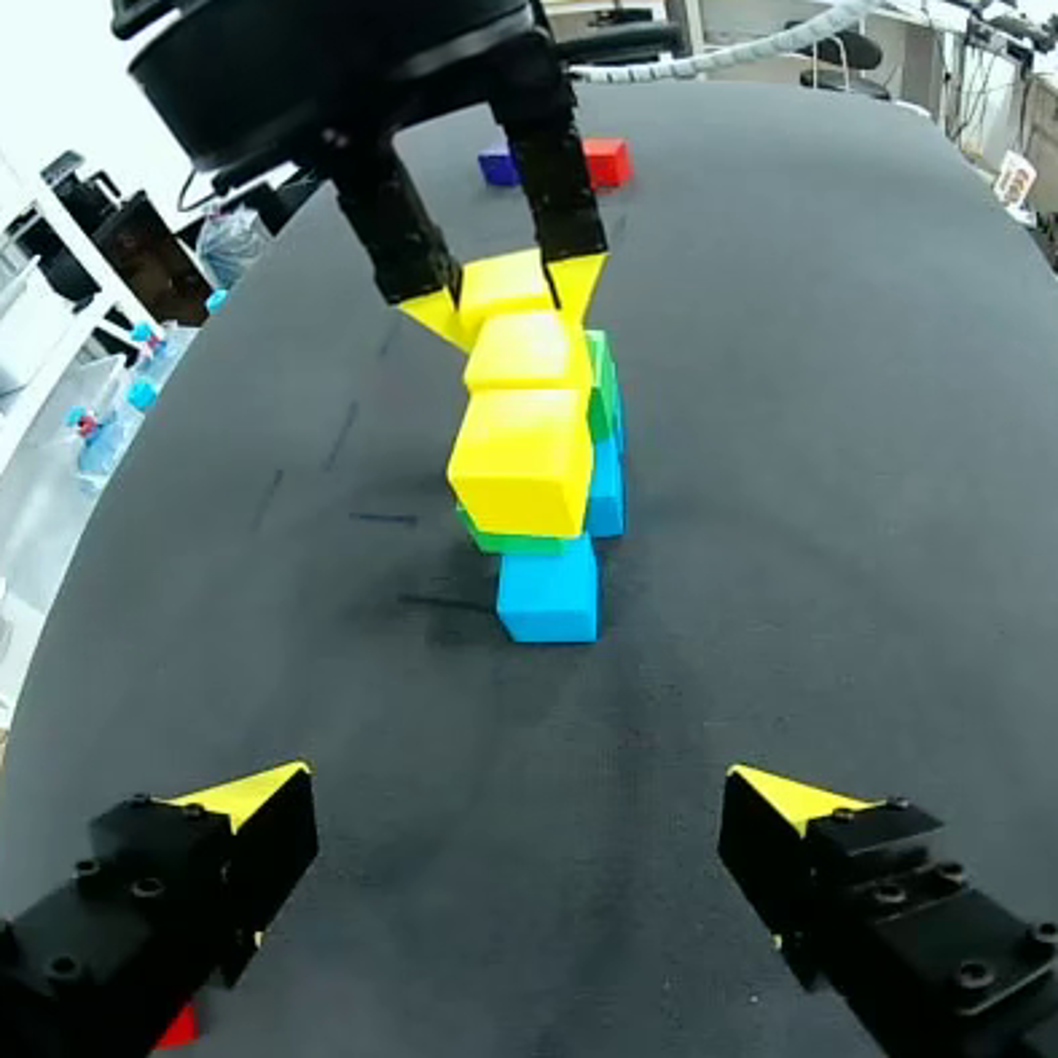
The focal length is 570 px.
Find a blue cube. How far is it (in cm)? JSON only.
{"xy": [546, 602], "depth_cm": 18.4}
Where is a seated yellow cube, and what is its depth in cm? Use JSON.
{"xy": [503, 285], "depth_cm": 17.4}
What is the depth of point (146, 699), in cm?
24.1
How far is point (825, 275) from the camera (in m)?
0.266
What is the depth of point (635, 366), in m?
0.261
